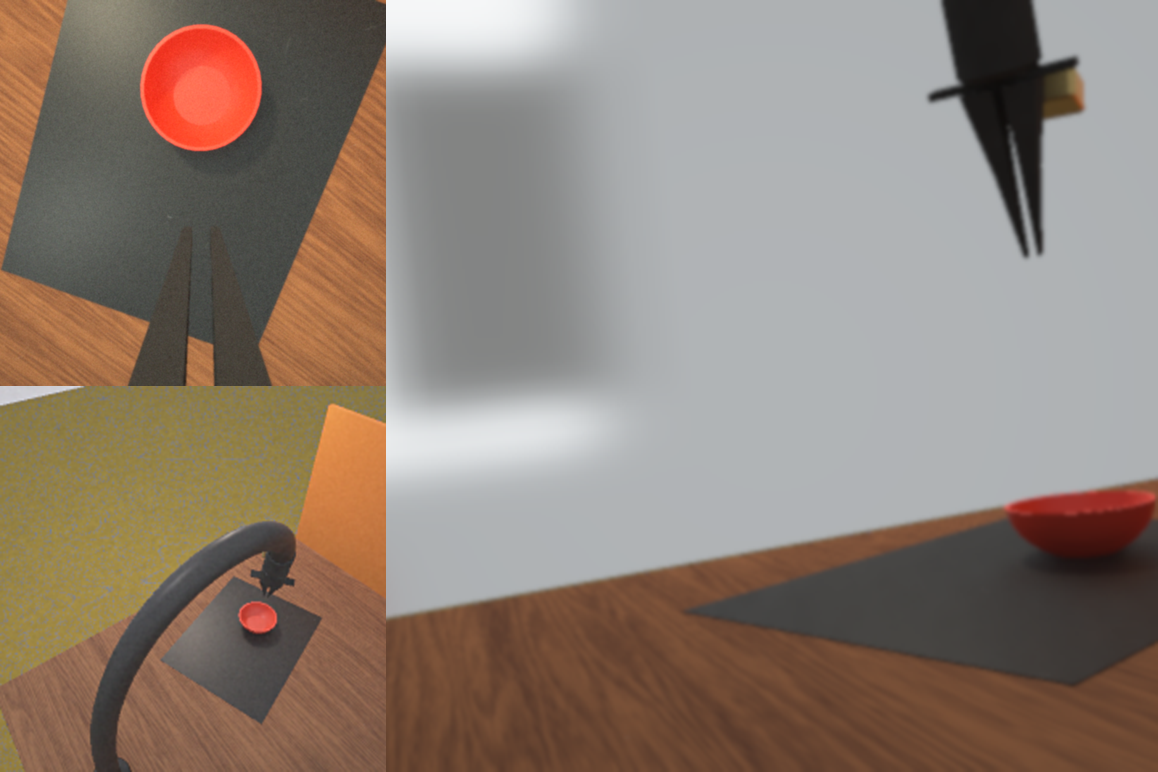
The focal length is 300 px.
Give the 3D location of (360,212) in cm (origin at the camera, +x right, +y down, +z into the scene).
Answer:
(18.5, 2.2, 32.4)

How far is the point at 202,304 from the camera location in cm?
35.3

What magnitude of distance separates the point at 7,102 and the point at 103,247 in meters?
0.194

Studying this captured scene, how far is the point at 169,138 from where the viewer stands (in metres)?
0.288

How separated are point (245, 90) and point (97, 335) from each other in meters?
0.337

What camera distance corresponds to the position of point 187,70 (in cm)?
31.0

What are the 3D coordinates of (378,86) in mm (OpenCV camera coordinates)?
(193, -110, 303)

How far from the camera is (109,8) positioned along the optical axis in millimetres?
311

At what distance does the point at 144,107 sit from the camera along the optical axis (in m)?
0.285

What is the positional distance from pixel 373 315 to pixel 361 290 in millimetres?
34

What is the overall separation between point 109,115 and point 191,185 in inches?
4.66

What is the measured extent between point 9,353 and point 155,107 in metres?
0.361

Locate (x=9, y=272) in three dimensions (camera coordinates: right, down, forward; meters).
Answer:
(-0.224, 0.096, 0.366)

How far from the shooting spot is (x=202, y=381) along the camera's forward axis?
370 mm

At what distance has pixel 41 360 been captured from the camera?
38.3 cm

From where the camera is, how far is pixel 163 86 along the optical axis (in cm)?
30.7

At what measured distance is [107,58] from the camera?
319mm
